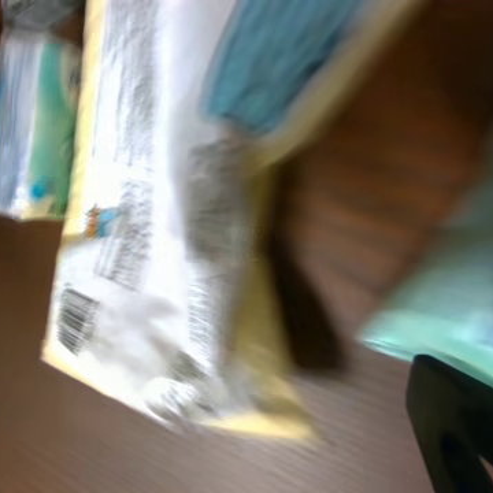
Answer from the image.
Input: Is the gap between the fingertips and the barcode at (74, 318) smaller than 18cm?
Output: yes
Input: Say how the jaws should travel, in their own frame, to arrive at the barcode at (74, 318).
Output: 4.5cm to the left, 3.3cm down, 8.2cm forward
